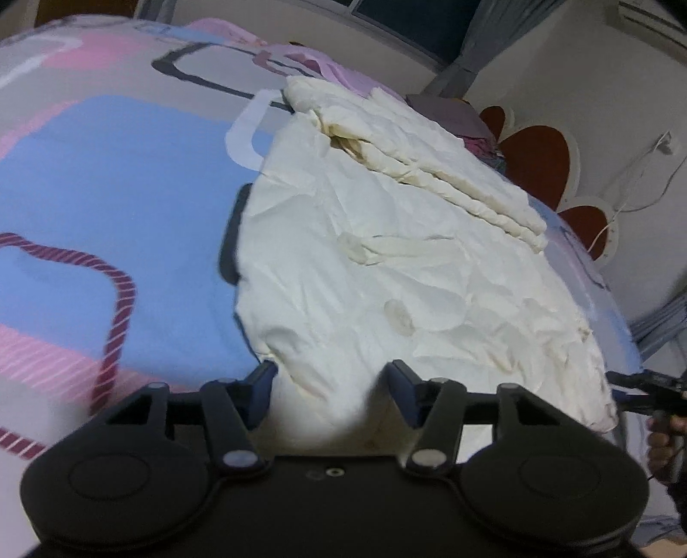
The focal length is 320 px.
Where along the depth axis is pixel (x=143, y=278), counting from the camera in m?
0.139 m.

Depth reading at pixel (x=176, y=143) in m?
0.210 m.

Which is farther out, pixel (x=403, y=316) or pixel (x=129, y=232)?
Pixel (x=403, y=316).

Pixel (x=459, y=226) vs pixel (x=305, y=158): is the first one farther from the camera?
Yes.

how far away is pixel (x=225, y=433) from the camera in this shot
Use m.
0.067 m.

